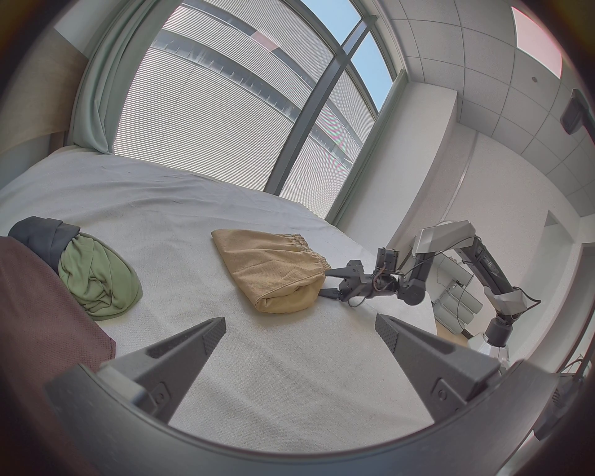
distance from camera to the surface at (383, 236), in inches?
Maybe 73.8 inches.
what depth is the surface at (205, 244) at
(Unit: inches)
About 13.3 inches.
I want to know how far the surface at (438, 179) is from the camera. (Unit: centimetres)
Depth: 191.1 centimetres.
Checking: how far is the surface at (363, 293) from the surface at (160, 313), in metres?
The distance is about 0.397 metres.
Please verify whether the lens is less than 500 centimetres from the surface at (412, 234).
Yes.
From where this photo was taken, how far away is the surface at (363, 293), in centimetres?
The depth is 36.2 centimetres.
